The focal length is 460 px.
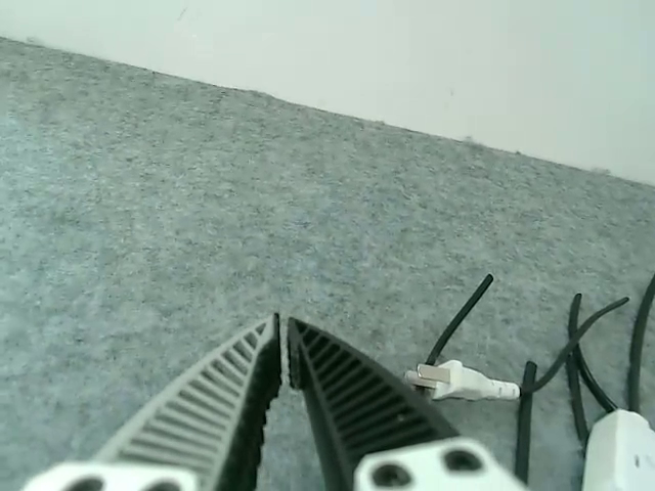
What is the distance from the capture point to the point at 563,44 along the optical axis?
35.8 cm

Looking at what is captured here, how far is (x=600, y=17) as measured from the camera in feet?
1.123

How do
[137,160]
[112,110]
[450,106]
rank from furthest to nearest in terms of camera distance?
[450,106] → [112,110] → [137,160]

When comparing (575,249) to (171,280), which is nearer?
(171,280)

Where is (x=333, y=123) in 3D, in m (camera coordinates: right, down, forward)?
(0.006, -0.106, 0.399)

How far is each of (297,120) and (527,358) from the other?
256 millimetres

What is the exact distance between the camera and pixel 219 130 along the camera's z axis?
358 millimetres

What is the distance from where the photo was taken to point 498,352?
25.4 cm

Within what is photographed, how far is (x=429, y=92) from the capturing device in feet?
1.293

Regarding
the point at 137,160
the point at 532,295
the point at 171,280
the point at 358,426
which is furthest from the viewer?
the point at 137,160

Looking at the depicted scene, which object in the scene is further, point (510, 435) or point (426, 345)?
point (426, 345)

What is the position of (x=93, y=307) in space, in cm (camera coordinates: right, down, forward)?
(-11.4, 3.0, 22.7)

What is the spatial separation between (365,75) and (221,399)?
350mm

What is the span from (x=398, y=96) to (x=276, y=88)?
0.107 metres

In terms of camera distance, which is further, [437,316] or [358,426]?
[437,316]

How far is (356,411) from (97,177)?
0.865 feet

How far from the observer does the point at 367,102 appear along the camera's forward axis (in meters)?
0.405

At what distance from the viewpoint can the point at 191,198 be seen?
0.295m

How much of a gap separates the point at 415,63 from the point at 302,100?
0.101 meters

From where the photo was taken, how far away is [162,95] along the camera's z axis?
1.240ft

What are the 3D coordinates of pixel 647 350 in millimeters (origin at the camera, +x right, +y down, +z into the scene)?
(191, 62, 275)

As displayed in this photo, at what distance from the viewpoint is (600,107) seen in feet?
1.264

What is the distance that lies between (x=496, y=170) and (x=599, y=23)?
0.128 meters
